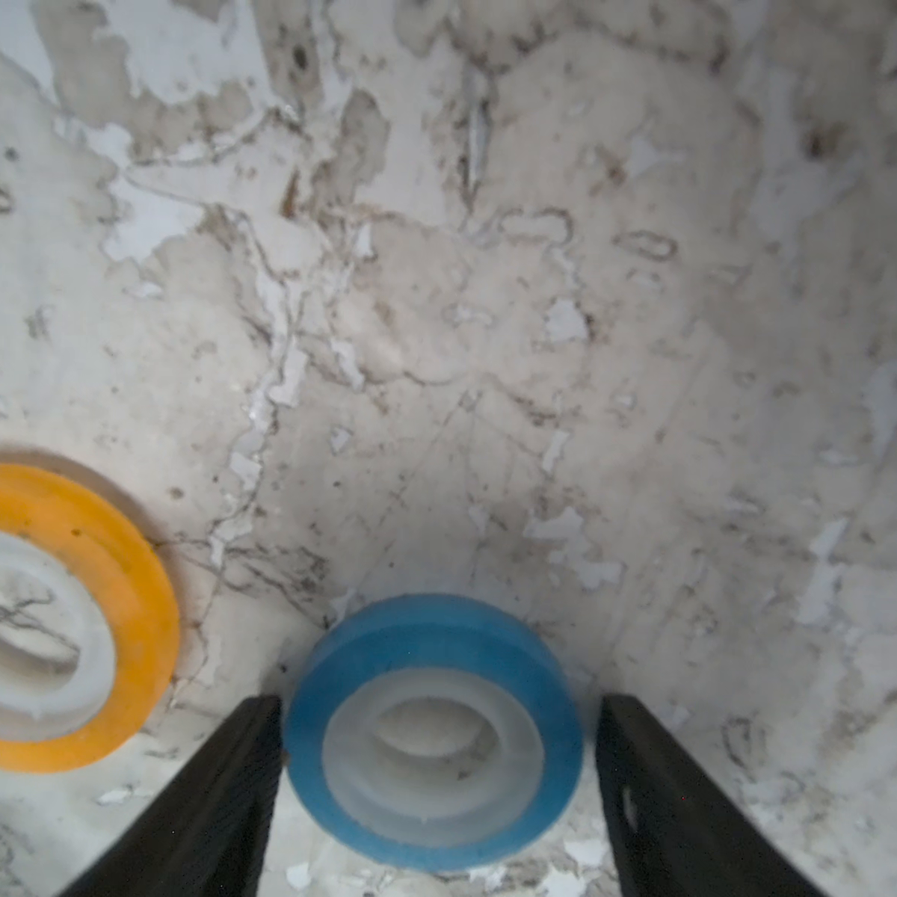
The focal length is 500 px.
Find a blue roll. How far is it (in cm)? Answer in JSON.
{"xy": [433, 811], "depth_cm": 9.8}
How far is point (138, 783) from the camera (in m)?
0.105
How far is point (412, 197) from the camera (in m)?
0.071
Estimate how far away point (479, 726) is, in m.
0.098
